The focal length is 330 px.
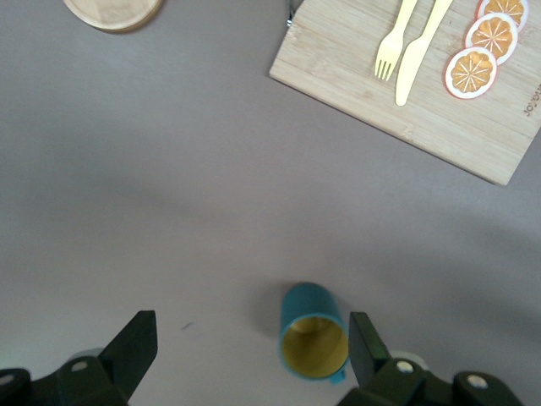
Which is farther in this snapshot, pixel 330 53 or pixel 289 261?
pixel 289 261

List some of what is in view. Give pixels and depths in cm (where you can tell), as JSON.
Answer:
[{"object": "cup", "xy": [314, 342]}, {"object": "board", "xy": [355, 76], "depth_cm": 39.7}]

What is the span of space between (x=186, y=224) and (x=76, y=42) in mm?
272

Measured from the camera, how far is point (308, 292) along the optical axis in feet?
1.380

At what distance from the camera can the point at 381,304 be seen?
454 millimetres

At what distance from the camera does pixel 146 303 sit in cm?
46.4

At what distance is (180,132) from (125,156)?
8.2 cm

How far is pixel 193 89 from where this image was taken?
42.0cm

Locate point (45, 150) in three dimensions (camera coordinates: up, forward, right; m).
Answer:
(0.075, 0.438, -0.307)

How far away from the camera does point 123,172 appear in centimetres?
43.9

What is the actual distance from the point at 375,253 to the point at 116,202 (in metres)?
0.360

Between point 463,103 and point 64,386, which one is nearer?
point 64,386

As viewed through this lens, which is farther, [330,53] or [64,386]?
[330,53]

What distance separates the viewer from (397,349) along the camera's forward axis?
0.462 metres

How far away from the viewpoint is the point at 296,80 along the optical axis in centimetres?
40.1

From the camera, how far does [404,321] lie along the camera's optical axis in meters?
0.456

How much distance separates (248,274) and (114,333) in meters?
0.217

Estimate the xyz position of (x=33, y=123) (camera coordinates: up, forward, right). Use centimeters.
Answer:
(11.1, 43.3, -32.0)
